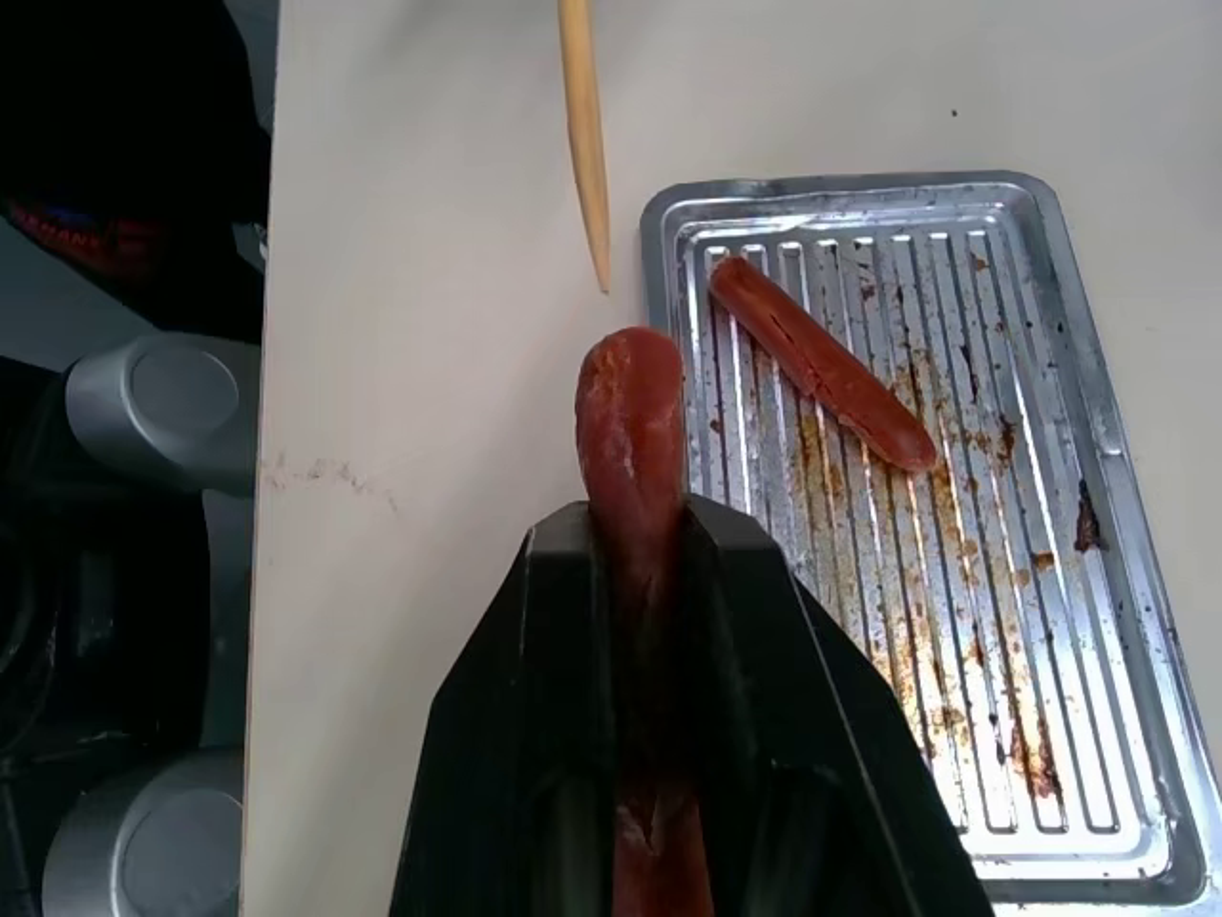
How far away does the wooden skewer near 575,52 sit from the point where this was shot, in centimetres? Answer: Somewhere near 11.5 centimetres.
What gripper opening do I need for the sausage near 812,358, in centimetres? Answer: Best guess: 1.8 centimetres.
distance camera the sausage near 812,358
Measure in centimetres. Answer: Approximately 23.5 centimetres.
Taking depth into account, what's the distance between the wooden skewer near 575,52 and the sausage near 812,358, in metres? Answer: 0.143 metres or so.
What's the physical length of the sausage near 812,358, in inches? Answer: That's around 3.6 inches.
